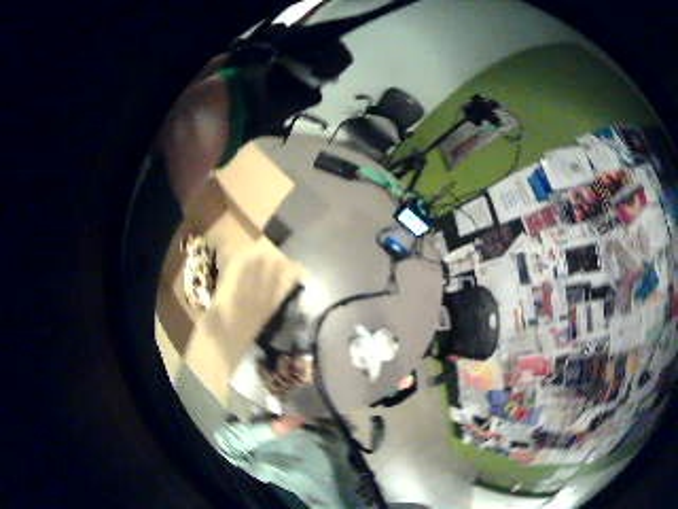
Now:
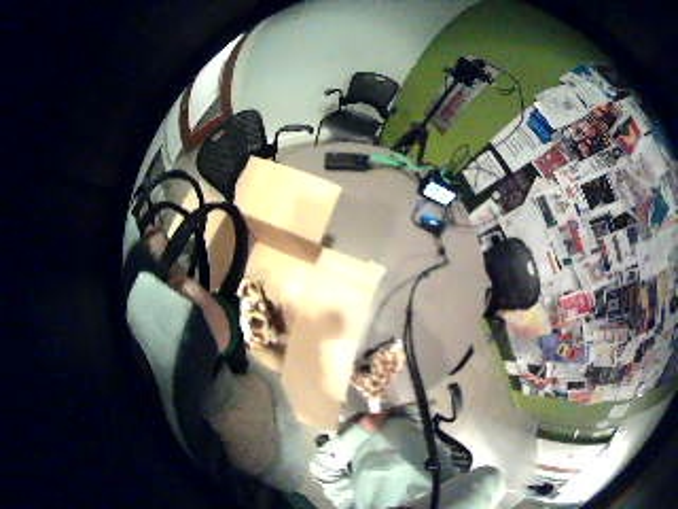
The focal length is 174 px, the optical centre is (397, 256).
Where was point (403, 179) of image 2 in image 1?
[385, 198]
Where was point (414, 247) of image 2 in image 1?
[368, 265]
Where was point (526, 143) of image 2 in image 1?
[521, 197]
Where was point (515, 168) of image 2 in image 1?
[504, 220]
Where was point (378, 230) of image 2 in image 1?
[337, 238]
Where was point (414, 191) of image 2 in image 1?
[390, 213]
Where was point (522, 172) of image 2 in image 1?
[508, 225]
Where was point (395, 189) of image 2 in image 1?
[372, 206]
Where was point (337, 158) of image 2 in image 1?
[328, 159]
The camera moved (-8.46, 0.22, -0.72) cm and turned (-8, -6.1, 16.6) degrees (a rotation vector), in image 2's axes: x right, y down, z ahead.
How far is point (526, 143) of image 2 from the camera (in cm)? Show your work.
Match in image 1: (521, 197)
Lens distortion: too large to triangulate
Depth ≈ 70.7 cm
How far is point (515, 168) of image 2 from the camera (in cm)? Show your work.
Match in image 1: (504, 220)
Lens distortion: too large to triangulate
Depth ≈ 83.8 cm
